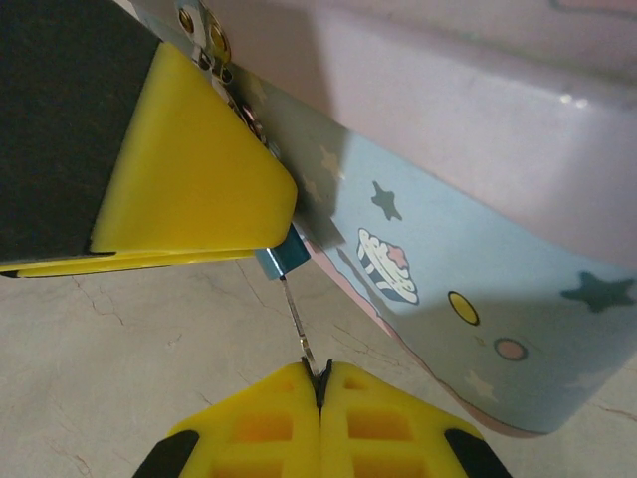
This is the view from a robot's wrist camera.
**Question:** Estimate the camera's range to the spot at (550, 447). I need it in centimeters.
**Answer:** around 12.1 cm

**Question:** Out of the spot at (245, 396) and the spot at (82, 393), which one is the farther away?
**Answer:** the spot at (82, 393)

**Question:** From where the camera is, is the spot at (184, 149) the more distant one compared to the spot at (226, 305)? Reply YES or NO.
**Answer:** NO

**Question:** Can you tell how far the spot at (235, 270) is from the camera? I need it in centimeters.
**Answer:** around 19.4 cm

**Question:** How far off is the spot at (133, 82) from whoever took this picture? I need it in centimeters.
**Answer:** around 6.3 cm

